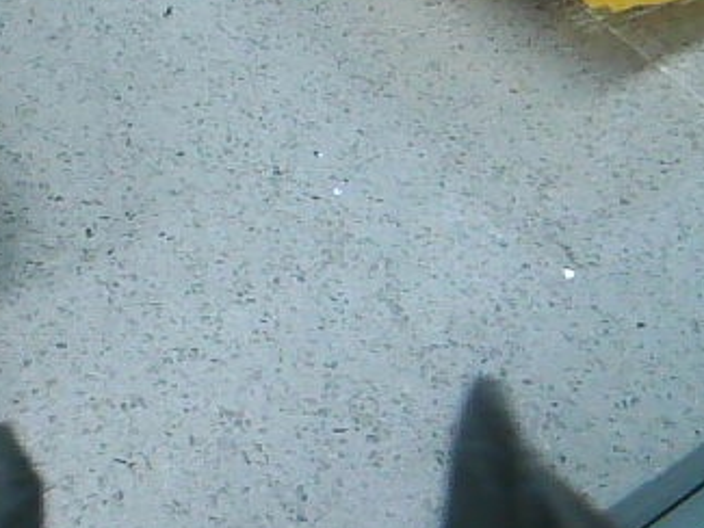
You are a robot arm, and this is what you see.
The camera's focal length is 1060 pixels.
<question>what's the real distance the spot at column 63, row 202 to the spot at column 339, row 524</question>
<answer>Close to 5.4 in.</answer>
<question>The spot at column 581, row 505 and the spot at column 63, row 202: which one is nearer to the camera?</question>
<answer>The spot at column 581, row 505 sits closer.</answer>
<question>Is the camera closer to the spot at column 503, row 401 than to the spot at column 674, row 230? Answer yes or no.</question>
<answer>yes</answer>
